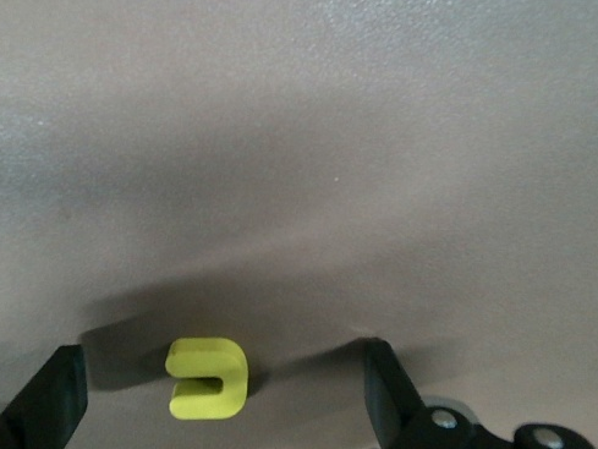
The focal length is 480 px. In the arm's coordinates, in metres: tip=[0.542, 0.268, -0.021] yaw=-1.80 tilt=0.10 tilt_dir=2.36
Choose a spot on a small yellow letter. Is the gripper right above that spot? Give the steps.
Small yellow letter: pixel (208, 378)
Spot straight below the gripper: (225, 349)
Gap right in the image ≈ -0.004 m
Gap up in the image ≈ 0.000 m
Image right, in the arm's axes = (cos(yaw), sin(yaw)) = (cos(-1.80), sin(-1.80)) = (-0.227, -0.974)
Image up, in the arm's axes = (-sin(yaw), cos(yaw)) = (0.974, -0.227)
Move = gap right * image right + gap up * image up = -0.004 * (-0.227, -0.974) + 0.000 * (0.974, -0.227) = (0.001, 0.004) m
Target = tip + move = (0.542, 0.268) + (0.001, 0.004) = (0.543, 0.272) m
Distance to move = sqrt(0.001^2 + 0.004^2) = 0.004 m
Lined up (within 0.02 m)? 0.004 < 0.02, so yes
